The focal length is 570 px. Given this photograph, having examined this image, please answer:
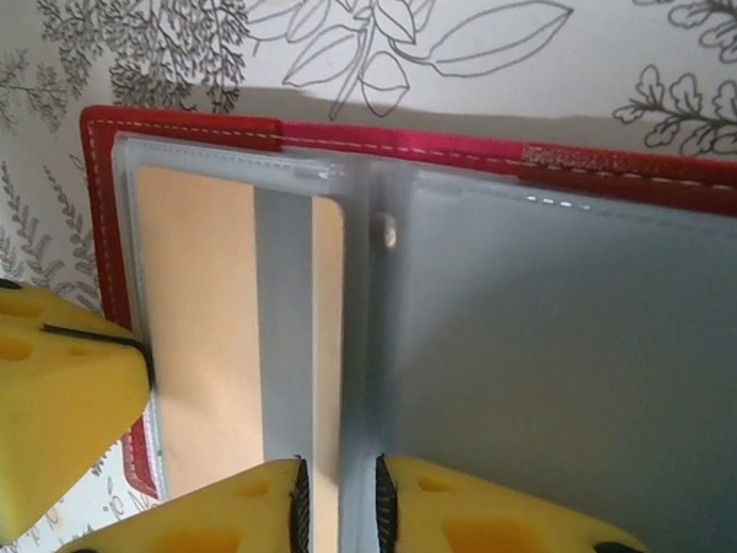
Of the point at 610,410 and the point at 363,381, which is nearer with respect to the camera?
the point at 610,410

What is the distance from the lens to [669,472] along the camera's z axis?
7.3 cm

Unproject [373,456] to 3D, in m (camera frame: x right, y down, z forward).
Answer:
(0.001, 0.032, 0.102)

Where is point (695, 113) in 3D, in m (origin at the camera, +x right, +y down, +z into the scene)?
(0.039, -0.019, 0.068)

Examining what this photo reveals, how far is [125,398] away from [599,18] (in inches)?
4.40

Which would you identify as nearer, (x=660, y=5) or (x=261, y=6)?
(x=660, y=5)

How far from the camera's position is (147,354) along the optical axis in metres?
0.128

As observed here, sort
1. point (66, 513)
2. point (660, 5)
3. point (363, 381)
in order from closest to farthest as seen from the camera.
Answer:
point (660, 5)
point (363, 381)
point (66, 513)

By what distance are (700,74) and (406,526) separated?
2.50 inches

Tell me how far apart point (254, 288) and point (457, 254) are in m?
0.038

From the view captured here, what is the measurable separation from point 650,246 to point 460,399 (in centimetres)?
3.5

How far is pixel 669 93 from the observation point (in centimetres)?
6.9

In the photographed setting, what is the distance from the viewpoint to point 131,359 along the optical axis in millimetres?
120

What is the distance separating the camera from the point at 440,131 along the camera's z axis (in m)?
0.087

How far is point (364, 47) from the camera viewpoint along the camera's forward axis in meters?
0.091

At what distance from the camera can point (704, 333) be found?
0.067 m

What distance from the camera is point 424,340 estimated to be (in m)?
0.089

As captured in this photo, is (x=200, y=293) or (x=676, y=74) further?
(x=200, y=293)

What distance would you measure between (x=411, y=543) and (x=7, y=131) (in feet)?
0.571

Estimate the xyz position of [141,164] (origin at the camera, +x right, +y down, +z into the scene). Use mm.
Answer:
(-46, -22, 111)

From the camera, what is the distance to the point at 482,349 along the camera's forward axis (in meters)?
0.083

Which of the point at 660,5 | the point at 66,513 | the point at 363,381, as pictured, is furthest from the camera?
the point at 66,513

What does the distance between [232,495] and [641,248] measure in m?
0.060
